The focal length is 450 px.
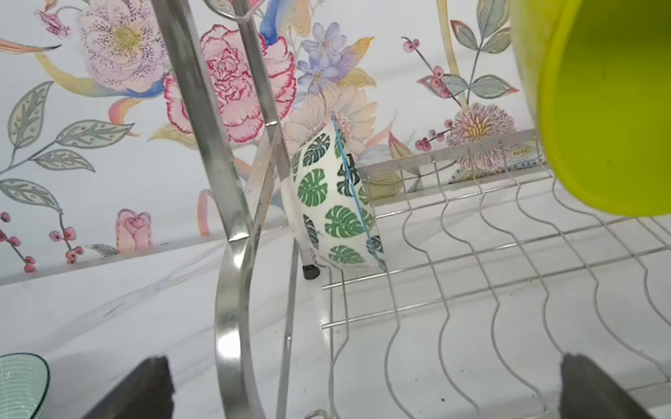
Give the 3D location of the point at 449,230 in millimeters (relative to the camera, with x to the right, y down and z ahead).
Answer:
(118, 18, 463)

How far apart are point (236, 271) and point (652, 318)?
29.9cm

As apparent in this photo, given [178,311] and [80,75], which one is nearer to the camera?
[178,311]

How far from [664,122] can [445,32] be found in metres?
0.398

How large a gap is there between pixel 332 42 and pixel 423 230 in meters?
0.223

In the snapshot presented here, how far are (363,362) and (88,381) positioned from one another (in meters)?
0.234

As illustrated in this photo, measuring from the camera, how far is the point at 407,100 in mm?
530

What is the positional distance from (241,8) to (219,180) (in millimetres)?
168

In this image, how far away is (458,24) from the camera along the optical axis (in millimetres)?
489

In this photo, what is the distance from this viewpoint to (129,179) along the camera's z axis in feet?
1.880

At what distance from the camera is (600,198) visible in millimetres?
118

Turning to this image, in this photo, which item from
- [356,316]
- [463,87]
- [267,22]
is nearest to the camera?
[356,316]

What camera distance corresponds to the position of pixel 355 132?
547mm

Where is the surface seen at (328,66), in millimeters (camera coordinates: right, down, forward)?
(-7, -159, 511)

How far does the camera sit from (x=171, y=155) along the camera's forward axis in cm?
55.9

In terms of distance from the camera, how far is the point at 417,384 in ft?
1.099

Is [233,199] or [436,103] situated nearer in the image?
[233,199]

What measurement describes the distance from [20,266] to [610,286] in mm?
677

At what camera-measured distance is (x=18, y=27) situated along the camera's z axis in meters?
0.486

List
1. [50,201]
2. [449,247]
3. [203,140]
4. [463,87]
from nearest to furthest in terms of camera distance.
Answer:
1. [203,140]
2. [449,247]
3. [463,87]
4. [50,201]

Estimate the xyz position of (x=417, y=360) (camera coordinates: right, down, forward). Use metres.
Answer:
(0.062, 0.102, 0.351)

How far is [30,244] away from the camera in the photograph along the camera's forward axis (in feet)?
2.008

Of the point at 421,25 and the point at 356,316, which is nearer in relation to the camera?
the point at 356,316
